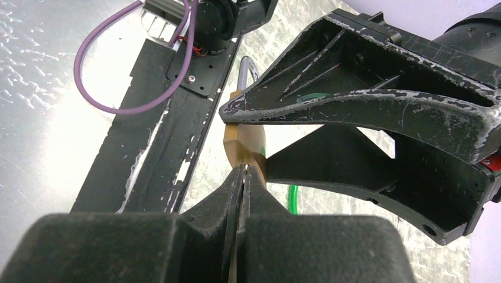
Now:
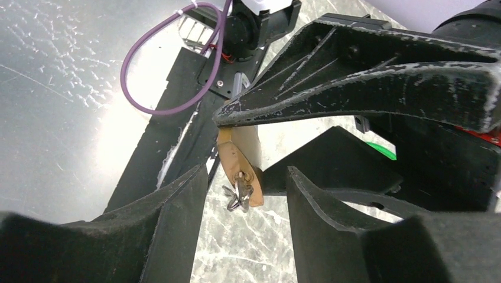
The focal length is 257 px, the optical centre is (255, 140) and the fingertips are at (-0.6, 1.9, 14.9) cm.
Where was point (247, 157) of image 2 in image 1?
[251, 152]
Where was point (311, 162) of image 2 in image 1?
[313, 153]
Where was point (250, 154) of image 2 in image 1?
[255, 151]
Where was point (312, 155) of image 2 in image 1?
[315, 146]
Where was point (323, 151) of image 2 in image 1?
[325, 143]
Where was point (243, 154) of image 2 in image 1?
[248, 150]
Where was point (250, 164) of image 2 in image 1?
[254, 158]
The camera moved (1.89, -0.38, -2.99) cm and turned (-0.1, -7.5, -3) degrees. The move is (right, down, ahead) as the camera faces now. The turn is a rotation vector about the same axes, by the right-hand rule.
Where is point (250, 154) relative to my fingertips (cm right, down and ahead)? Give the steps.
In image 1: (255, 151)
Lens distortion: small
Corrected for the turn = (255, 151) rotated by (0.1, 7.5, 3) degrees = (288, 152)
Parallax in x = 288 - 250 = 38 px
Pixels from centre = 288 - 255 = 33 px
Depth = (focal length × move right - pixels from centre × move ahead) / parallax = (257 × 1.89 - 33 × (-2.99)) / 38 = (485.73 - (-98.67)) / 38 = 584.4 / 38 = 15.4 cm
Right of the camera = (x - centre x) × depth / focal length = (250 - 255) × 15.4 / 257 = -0.3 cm
Down from the camera = (y - centre y) × depth / focal length = (154 - 140) × 15.4 / 257 = 0.8 cm
Offset = (right, down, depth) - fingertips = (-0.3, 0.8, 15.4) - (-0.6, 1.9, 14.9) = (0.3, -1.1, 0.5) cm
Between the fingers? maybe
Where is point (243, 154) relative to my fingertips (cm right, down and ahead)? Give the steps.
In image 1: (248, 150)
Lens distortion: small
Corrected for the turn = (248, 150) rotated by (0.1, 7.5, 3) degrees = (281, 150)
Parallax in x = 281 - 243 = 38 px
Pixels from centre = 281 - 255 = 26 px
Depth = (focal length × move right - pixels from centre × move ahead) / parallax = (257 × 1.89 - 26 × (-2.99)) / 38 = (485.73 - (-77.74)) / 38 = 563.47 / 38 = 14.8 cm
Right of the camera = (x - centre x) × depth / focal length = (243 - 255) × 14.8 / 257 = -0.7 cm
Down from the camera = (y - centre y) × depth / focal length = (154 - 140) × 14.8 / 257 = 0.8 cm
Offset = (right, down, depth) - fingertips = (-0.7, 0.8, 14.8) - (-0.6, 1.9, 14.9) = (-0.1, -1.1, -0.1) cm
Between the fingers? maybe
